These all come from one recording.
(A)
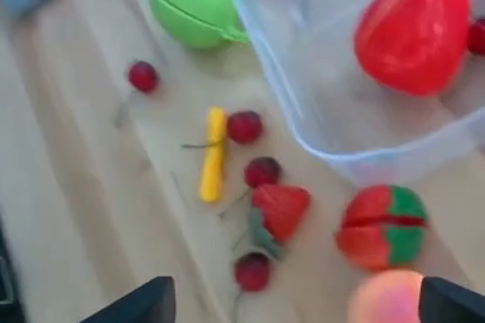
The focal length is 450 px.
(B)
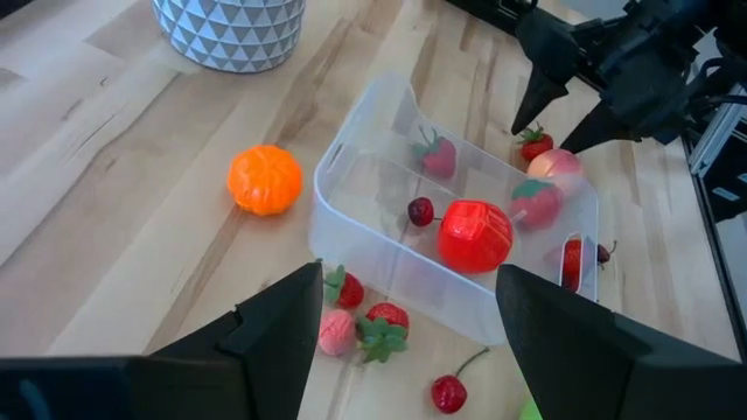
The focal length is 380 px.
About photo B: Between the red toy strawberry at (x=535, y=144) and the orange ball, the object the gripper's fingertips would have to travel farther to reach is the red toy strawberry.
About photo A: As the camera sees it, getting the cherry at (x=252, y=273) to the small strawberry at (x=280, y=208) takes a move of 0.015 meters to the right, 0.037 meters up and 0.007 meters back.
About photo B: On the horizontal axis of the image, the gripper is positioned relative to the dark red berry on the left.
